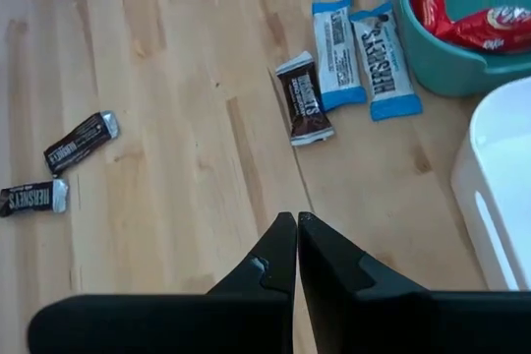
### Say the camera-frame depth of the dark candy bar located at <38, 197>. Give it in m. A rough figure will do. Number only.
0.30

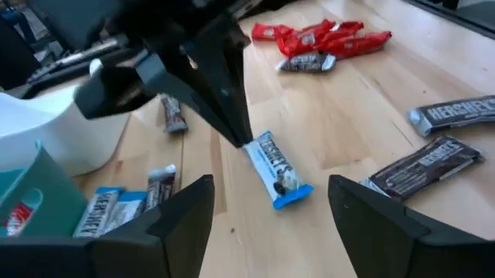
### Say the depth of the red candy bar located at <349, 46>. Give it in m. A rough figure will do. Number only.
0.31

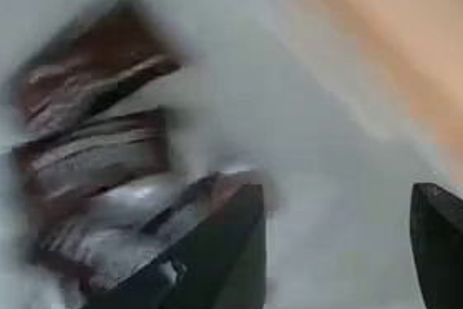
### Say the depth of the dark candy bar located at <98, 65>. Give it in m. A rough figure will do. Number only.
0.17

